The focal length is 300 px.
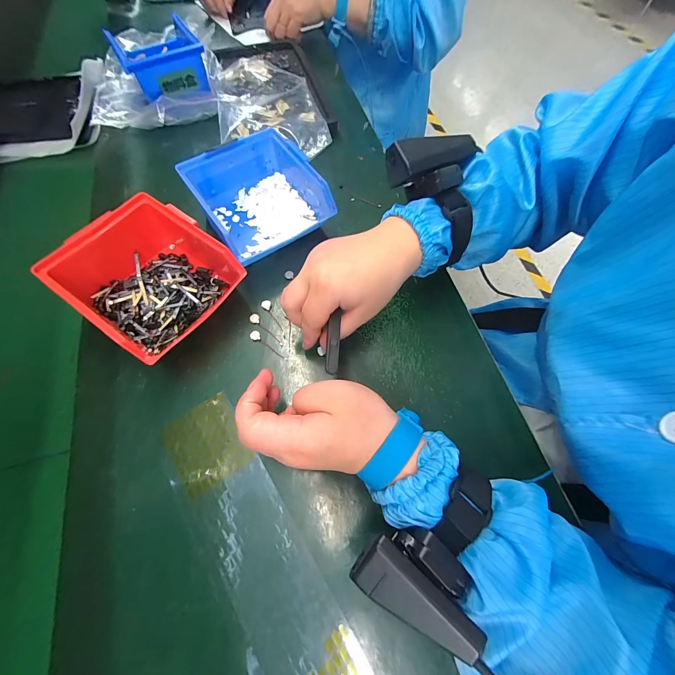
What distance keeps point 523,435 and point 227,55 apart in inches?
27.70

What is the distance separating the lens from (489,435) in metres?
0.267

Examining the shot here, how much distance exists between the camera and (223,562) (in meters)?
0.281

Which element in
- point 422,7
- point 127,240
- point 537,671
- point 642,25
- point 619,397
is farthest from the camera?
point 642,25

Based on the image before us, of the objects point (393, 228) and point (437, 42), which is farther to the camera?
point (437, 42)

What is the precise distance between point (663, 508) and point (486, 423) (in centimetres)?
12.0

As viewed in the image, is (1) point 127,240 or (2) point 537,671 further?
(1) point 127,240

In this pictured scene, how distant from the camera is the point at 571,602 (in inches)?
6.22

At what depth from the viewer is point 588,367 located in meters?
0.223

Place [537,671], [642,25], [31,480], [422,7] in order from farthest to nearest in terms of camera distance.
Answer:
1. [642,25]
2. [422,7]
3. [31,480]
4. [537,671]

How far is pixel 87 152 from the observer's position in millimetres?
435

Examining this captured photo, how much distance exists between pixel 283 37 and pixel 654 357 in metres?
0.698

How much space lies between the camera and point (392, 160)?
24.5 cm

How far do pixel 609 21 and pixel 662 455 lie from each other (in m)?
2.704

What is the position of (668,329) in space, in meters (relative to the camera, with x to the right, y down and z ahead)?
(0.205, -0.005, 0.187)

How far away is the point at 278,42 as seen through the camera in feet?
1.707

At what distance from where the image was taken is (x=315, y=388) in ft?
0.686

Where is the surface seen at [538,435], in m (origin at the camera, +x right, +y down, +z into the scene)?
(0.214, 0.105, 0.320)

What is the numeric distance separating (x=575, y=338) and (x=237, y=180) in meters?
0.386

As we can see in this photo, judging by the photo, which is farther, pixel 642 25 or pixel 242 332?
pixel 642 25

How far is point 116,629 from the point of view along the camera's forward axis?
0.219 m

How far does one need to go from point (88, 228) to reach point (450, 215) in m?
0.323

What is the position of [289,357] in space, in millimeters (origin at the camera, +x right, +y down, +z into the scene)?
(-47, 20, 298)
